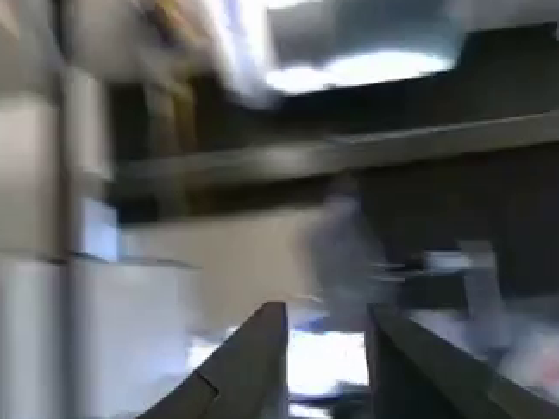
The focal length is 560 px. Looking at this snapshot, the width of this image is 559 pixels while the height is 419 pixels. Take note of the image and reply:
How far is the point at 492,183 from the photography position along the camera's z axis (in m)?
2.43

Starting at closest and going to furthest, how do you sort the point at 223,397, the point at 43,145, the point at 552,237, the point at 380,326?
the point at 223,397
the point at 380,326
the point at 43,145
the point at 552,237

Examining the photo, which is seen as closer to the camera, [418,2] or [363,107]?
[418,2]

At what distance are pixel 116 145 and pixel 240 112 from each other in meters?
0.57

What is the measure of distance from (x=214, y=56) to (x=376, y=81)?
0.69 meters

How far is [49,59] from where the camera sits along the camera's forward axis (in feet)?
5.67

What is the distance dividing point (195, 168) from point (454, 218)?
3.766ft

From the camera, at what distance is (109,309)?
1756 mm

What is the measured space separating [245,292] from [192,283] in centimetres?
23.7

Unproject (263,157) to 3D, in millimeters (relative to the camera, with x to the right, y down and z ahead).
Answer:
(-72, -226, 2467)

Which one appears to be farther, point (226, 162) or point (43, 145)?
point (226, 162)

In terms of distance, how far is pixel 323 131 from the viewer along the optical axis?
2.47 metres

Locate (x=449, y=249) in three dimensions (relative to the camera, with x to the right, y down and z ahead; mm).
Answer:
(725, 171, 2374)

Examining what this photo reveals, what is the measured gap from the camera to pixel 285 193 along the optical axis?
2.45 meters

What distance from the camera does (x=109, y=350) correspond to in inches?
66.90

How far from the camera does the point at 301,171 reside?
2452 mm

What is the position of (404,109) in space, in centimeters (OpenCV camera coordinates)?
(55.0, -43.8, 246.8)

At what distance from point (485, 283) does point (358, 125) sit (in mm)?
871

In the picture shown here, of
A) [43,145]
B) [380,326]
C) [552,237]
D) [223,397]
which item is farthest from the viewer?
[552,237]

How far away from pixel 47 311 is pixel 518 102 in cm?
205.4

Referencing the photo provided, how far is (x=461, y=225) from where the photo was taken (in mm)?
2397

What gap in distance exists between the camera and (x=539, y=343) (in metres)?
2.27

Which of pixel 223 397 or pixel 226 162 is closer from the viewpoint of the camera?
pixel 223 397
